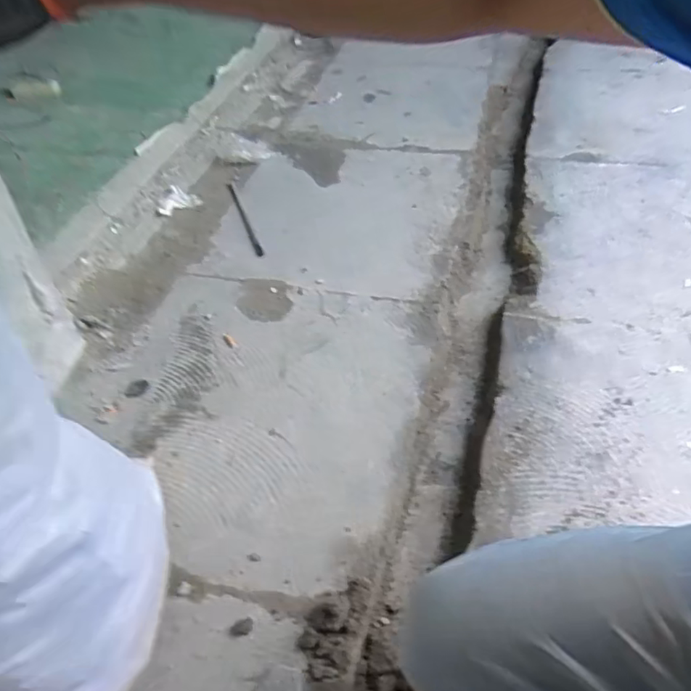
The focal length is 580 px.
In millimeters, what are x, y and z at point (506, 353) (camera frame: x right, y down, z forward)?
(280, 13, 1007)

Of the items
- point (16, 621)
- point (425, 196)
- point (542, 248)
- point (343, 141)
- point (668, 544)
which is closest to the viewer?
point (668, 544)

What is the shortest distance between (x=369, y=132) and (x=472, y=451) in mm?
1049

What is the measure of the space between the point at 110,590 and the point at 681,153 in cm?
150.8

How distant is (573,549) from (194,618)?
19.27 inches

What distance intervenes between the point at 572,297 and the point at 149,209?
0.97 m

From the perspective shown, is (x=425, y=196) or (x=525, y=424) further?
(x=425, y=196)

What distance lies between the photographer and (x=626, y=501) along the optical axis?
0.80 m

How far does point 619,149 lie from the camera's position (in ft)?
4.77

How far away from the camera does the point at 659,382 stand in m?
0.95

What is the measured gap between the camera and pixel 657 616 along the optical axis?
0.40m

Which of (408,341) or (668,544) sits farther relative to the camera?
(408,341)

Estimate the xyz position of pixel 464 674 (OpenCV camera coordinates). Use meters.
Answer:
(0.091, 0.251, 0.443)

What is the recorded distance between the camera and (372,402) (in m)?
0.95

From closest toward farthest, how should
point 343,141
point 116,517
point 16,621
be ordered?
point 16,621 → point 116,517 → point 343,141

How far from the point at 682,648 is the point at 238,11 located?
48.1cm

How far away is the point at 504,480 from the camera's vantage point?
84.3 centimetres

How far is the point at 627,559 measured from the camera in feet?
1.44

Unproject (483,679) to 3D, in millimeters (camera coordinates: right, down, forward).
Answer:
(103, 250, 435)

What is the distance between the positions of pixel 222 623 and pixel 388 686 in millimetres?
215

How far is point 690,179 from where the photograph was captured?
4.382 ft

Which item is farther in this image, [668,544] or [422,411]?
[422,411]

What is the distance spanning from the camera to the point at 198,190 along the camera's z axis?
4.625ft
